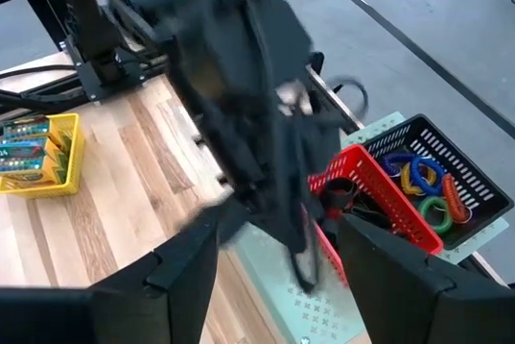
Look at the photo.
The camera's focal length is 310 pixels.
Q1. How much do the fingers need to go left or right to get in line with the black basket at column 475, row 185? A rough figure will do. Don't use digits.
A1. Right: eleven inches.

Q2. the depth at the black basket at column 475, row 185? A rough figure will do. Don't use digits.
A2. Fifteen inches.

